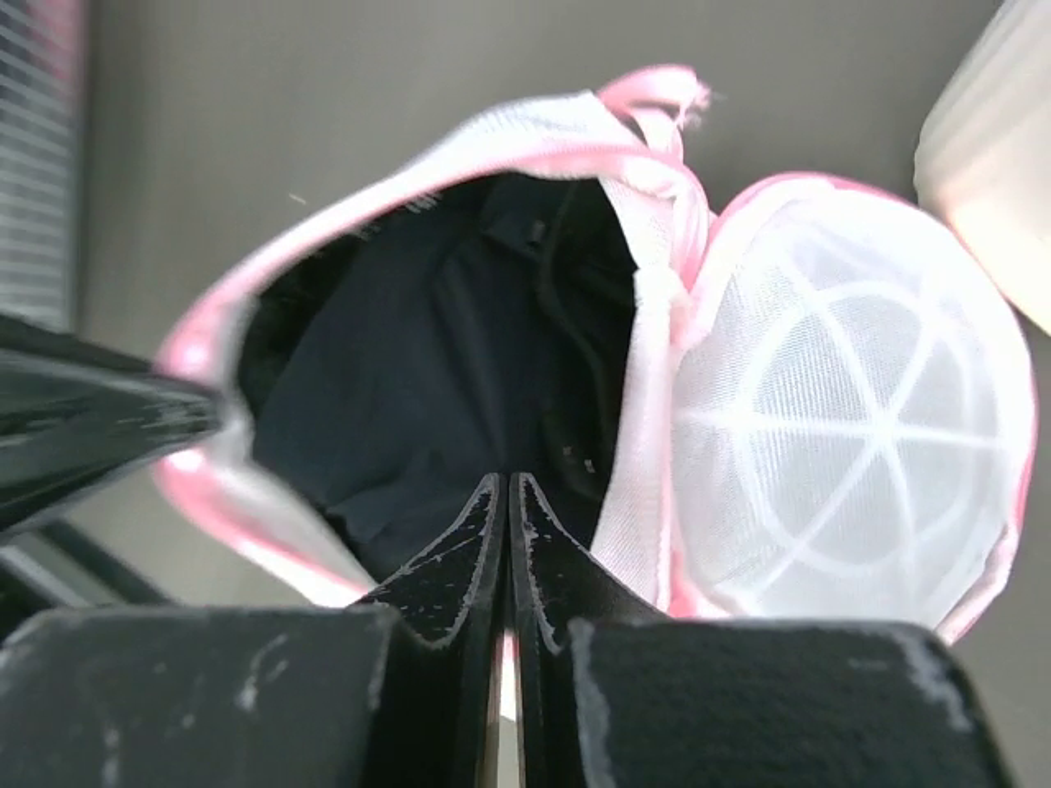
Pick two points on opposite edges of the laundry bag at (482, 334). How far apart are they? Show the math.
Physical size ≈ 25.4 cm
Opposite edges: (185, 318), (1028, 365)
Size in pixels = √((1028 − 185)² + (365 − 318)²) = 844 px
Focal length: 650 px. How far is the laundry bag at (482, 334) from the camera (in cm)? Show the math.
Depth = focal length × physical size / size in pixels = 650 × 25.4 / 844 = 19.6 cm
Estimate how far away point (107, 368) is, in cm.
17.0
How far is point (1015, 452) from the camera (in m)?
0.197
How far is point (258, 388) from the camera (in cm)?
20.2
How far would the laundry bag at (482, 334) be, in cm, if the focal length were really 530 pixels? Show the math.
Depth = focal length × physical size / size in pixels = 530 × 25.4 / 844 = 16.0 cm
